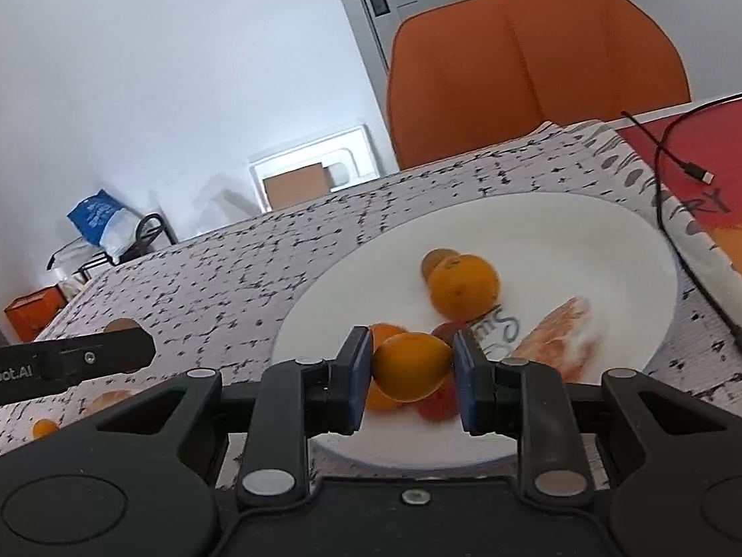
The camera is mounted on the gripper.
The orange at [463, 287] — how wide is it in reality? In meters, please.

Around 0.038 meters, I'd say.

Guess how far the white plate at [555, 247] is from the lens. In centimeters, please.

Maybe 28.1 centimeters.

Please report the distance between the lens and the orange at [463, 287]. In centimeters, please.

It's 25.6 centimeters away.

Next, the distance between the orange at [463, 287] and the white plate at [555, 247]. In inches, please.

I get 2.5 inches.

